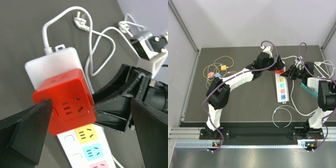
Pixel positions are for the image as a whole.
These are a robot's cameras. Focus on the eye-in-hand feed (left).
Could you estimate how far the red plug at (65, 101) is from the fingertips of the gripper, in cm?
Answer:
Estimated at 2.8 cm.
